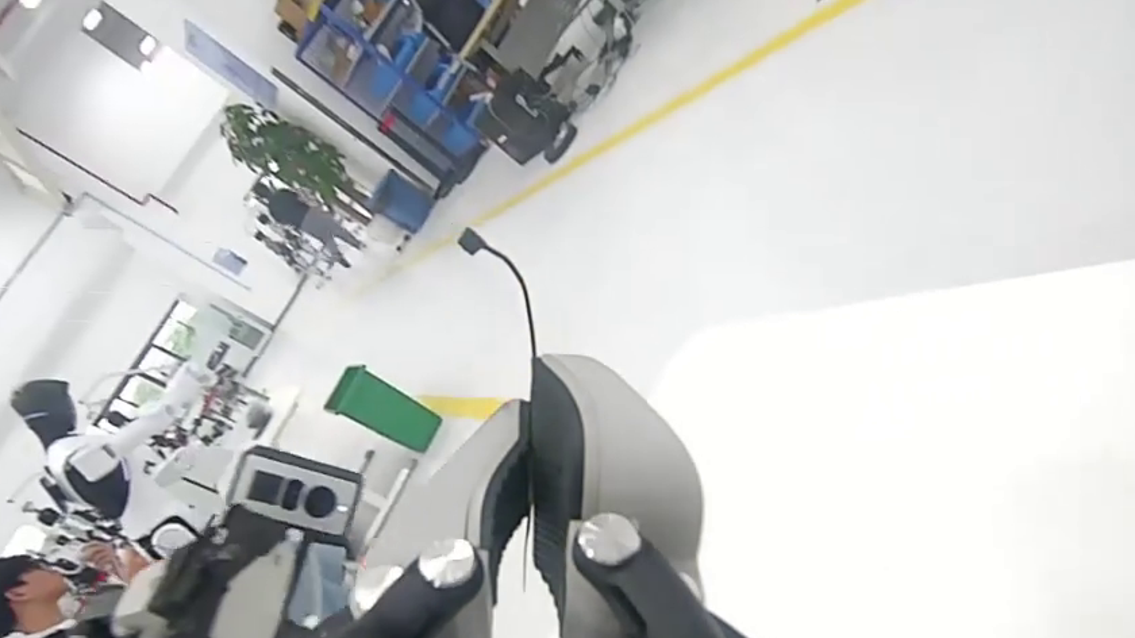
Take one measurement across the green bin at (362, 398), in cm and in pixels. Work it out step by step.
Real span ~ 47.4 cm
Opposite edges: (337, 384), (432, 439)
Span in the image = sqrt((432 - 337)**2 + (439 - 384)**2) = 110 px
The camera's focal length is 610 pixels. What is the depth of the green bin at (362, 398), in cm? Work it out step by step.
Depth = focal length * real span / span in the image = 610 * 47.4 / 110 = 262.9 cm
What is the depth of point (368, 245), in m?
5.502
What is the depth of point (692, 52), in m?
2.673
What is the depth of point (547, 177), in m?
3.359
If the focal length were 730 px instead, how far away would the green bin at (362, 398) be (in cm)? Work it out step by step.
Depth = focal length * real span / span in the image = 730 * 47.4 / 110 = 314.6 cm
